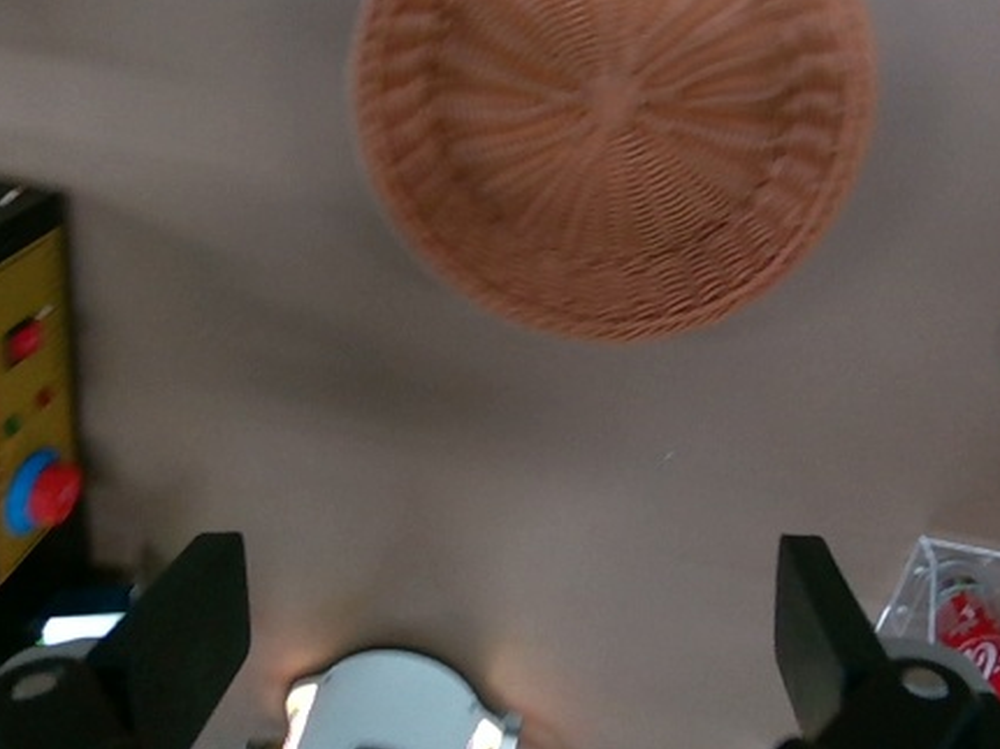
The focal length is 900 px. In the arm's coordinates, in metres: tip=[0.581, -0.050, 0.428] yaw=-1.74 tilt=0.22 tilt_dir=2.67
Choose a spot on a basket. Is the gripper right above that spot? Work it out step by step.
Basket: pixel (613, 112)
Spot straight below the gripper: (605, 98)
Error right in the picture ≈ 0.004 m
Error up in the picture ≈ -0.008 m
Picture right, in the arm's axes = (cos(yaw), sin(yaw)) = (cos(-1.74), sin(-1.74)) = (-0.168, -0.986)
Picture up, in the arm's axes = (-sin(yaw), cos(yaw)) = (0.986, -0.168)
Move = error right × picture right + error up × picture up = 0.004 × (-0.168, -0.986) + (-0.008) × (0.986, -0.168) = (-0.009, -0.003) m
Target = tip + move = (0.581, -0.050) + (-0.009, -0.003) = (0.572, -0.053) m
Length of the move = √((-0.009)² + (-0.003)²) = 0.009 m
Lined up (within 0.02 m)? 0.009 < 0.02, so yes
